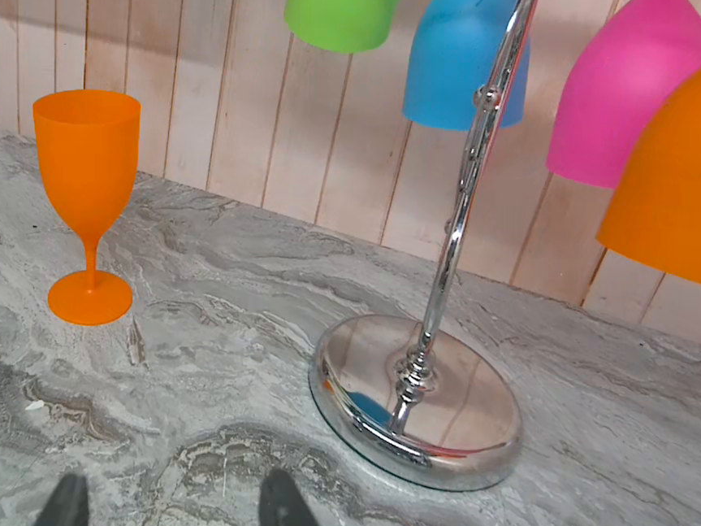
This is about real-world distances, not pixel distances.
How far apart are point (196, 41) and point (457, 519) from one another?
521 mm

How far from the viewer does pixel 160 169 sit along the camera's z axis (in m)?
0.70

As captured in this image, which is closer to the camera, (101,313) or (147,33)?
(101,313)

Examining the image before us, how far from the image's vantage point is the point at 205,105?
65.6 centimetres

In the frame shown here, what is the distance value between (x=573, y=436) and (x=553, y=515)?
0.268ft

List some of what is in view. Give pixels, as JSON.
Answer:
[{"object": "wine glass rack", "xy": [477, 151]}]

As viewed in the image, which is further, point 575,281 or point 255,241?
point 575,281

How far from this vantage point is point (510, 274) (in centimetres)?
68.1

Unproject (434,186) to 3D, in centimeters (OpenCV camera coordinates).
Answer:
(8.3, -8.2, 65.5)

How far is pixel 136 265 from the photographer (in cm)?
50.4

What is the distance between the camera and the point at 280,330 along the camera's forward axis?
0.49 m

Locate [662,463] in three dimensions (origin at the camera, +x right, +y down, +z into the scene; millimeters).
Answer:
(201, 125, 489)

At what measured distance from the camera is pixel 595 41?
0.39 m

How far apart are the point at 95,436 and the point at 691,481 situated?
0.41 m

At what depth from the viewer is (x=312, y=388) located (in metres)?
0.43

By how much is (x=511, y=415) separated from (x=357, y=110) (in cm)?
33.1

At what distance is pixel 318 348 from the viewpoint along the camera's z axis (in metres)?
0.45

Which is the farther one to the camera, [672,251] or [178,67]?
[178,67]
